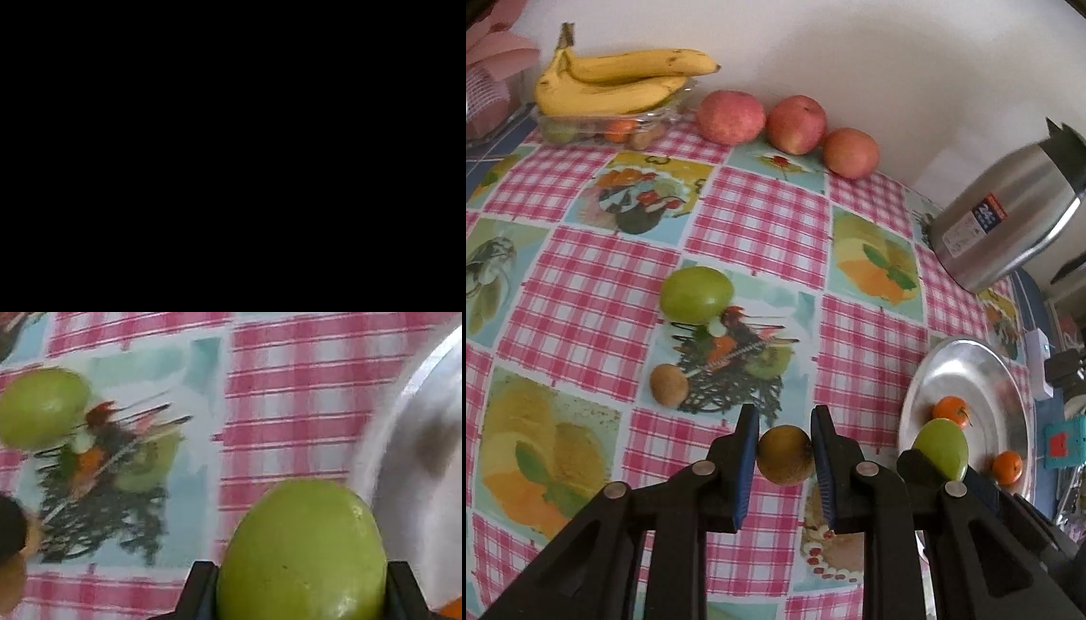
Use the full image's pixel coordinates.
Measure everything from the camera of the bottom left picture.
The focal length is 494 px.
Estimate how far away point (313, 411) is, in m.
0.211
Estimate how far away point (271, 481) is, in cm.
20.3
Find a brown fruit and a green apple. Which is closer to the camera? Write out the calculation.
Brown fruit: pixel (2, 583), depth: about 12.0 cm
Green apple: pixel (302, 583), depth: about 9.9 cm
Compare the depths: 9.9 < 12.0
Closer to the camera: green apple
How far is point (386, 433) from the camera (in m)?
0.165
